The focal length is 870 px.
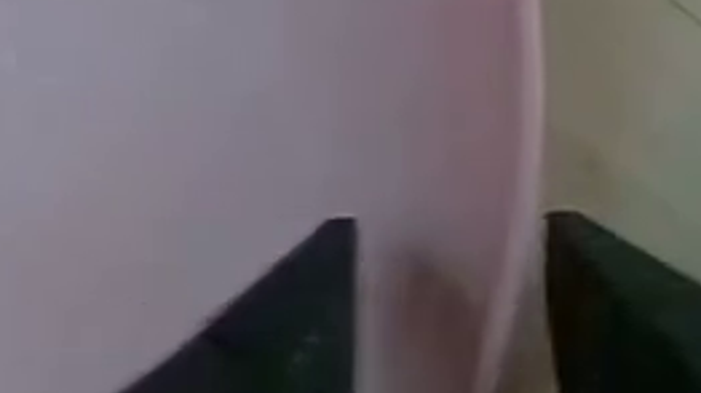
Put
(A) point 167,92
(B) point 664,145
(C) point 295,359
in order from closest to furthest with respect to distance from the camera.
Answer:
1. (C) point 295,359
2. (B) point 664,145
3. (A) point 167,92

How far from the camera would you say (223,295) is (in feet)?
0.44

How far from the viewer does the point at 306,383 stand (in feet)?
0.23

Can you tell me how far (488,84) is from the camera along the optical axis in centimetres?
11.6

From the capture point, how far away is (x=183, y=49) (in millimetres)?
140

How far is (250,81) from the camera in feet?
0.44

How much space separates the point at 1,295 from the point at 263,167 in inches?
2.04

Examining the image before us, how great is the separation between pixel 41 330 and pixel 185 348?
3.14 inches

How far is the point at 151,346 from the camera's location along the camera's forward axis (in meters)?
0.14

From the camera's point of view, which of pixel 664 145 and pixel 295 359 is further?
pixel 664 145

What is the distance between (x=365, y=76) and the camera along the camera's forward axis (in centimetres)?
12.6

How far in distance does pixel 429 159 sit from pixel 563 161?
0.062 feet

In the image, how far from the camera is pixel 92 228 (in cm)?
14.3

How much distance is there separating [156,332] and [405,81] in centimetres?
5.4

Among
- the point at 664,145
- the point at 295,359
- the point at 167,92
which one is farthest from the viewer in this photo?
the point at 167,92

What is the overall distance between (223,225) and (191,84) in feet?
0.08

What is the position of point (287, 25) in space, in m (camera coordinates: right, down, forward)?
(-0.010, -0.026, 0.132)

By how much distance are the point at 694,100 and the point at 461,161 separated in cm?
3.3

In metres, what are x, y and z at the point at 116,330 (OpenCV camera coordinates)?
(-0.036, 0.021, 0.139)

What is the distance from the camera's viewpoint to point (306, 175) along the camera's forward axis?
12.9 cm

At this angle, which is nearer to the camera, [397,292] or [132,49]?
[397,292]

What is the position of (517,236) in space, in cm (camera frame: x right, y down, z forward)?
(2.2, 0.5, 11.2)

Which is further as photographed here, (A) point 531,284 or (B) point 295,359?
(A) point 531,284
